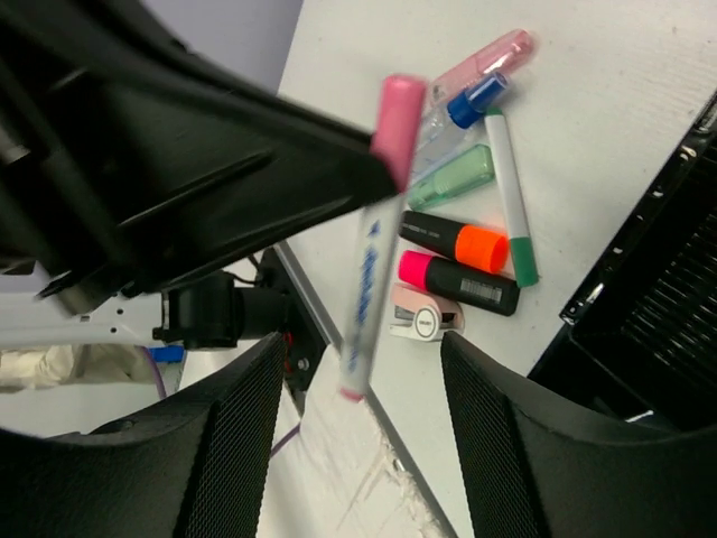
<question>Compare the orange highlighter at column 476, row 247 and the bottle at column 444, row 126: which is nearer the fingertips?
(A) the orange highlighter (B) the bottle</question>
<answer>(A)</answer>
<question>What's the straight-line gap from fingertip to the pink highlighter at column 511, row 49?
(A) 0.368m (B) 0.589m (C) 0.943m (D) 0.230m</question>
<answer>(D)</answer>
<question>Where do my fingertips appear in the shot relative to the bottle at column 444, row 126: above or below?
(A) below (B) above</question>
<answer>(A)</answer>
